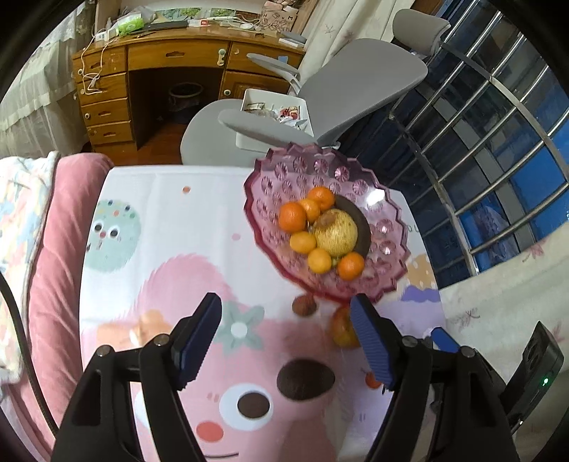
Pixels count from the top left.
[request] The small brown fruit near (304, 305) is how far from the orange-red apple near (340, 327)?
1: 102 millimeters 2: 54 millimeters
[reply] 2
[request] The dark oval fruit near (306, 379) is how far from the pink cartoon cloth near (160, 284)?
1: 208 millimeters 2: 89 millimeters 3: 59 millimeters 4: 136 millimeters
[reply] 1
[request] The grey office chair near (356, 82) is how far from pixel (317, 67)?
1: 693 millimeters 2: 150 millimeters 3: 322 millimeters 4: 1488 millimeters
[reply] 3
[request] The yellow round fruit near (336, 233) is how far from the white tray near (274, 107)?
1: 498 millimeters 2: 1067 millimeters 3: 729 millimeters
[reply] 3
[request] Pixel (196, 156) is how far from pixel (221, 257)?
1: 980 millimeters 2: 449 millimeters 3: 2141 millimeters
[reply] 2
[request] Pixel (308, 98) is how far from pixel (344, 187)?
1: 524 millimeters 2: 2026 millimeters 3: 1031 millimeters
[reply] 1
